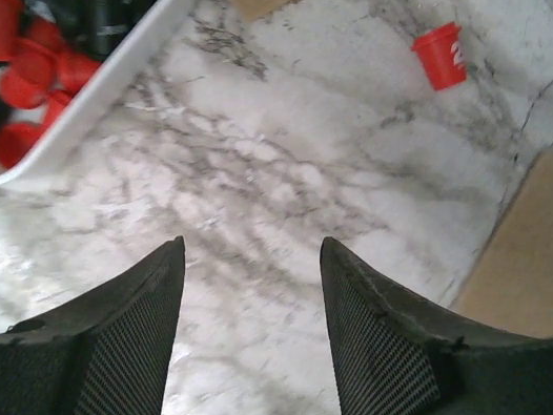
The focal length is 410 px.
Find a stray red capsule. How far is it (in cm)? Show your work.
Position in the image: (441, 56)
Edge pixels: (432, 29), (456, 84)
Size in the image = √((456 - 432)² + (84 - 29)²) = 60 px
Real size ≈ 4.3 cm
Distance from the camera = focal length · real size / size in the image = 410 · 4.3 / 60 = 29.4 cm
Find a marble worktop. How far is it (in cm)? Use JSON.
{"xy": [267, 158], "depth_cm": 32.3}
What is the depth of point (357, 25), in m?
0.33
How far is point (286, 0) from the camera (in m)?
0.32
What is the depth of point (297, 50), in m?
0.33
